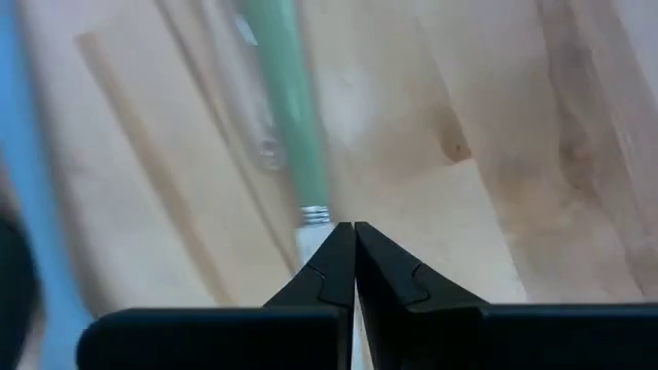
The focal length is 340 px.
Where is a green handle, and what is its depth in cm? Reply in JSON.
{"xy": [278, 27], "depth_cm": 12.3}
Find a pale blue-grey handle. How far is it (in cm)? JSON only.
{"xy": [24, 152], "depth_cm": 14.9}
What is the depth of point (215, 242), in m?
0.153
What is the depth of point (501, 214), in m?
0.123
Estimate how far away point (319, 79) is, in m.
0.125
